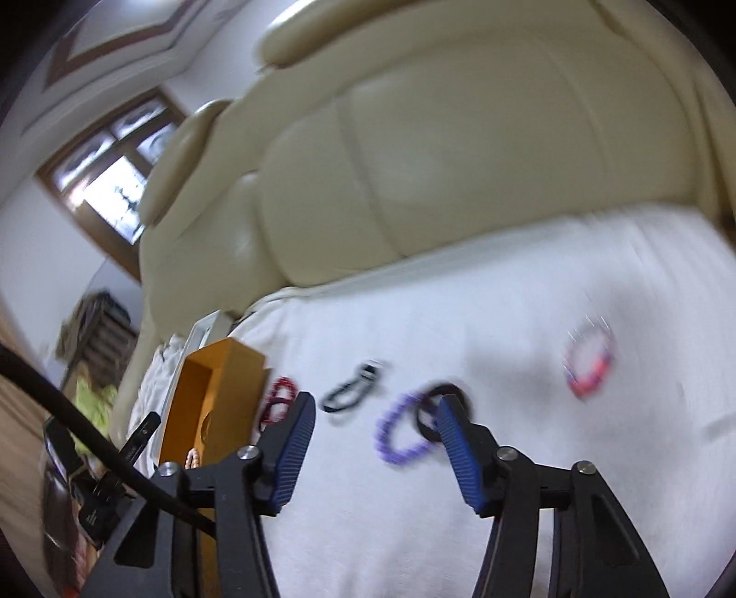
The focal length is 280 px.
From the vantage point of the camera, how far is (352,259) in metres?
0.370

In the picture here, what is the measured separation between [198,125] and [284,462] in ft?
2.461

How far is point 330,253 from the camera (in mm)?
383

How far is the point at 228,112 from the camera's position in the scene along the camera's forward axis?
44.5 centimetres

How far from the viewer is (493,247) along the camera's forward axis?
0.928ft

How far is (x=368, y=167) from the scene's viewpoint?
297mm

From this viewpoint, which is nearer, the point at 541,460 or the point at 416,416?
the point at 541,460

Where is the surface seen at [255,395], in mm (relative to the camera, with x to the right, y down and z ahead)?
(-157, 96, 348)

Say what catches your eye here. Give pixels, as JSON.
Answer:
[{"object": "white cloth", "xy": [460, 506]}, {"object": "dark ring", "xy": [422, 421]}]

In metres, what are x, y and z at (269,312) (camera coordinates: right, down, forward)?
(-0.182, -0.020, 0.477)

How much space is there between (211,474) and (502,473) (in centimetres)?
8.7

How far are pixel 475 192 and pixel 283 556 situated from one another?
0.426 m

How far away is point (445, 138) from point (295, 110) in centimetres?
32.1

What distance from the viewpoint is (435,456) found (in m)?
0.197

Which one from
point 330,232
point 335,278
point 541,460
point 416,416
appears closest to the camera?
point 541,460

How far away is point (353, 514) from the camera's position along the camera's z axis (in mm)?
198

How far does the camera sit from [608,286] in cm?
18.5

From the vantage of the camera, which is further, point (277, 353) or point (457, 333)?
point (277, 353)
